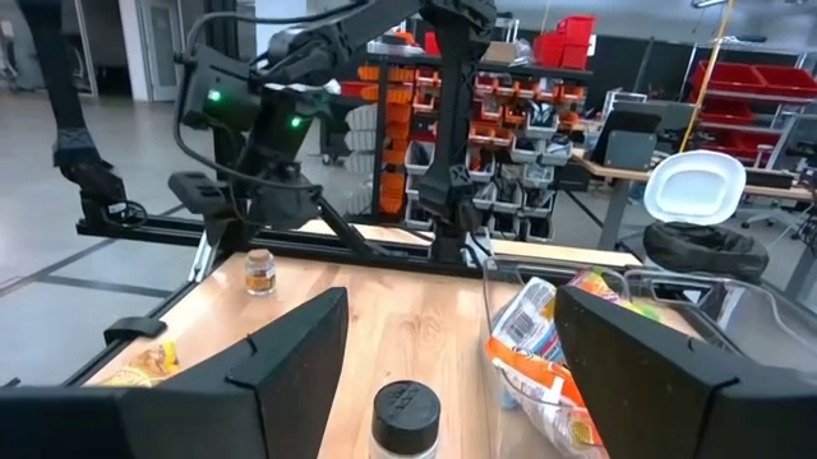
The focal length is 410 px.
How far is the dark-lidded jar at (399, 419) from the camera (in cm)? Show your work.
True size ≈ 4.3 cm
Opposite edges: (372, 419), (439, 419)
Size in pixels = 439 - 372 = 67 px
Distance = focal length × true size / size in pixels = 410 × 4.3 / 67 = 26.3 cm
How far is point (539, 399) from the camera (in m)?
0.313
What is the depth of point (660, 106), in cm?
206.5
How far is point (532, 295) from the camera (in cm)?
43.2
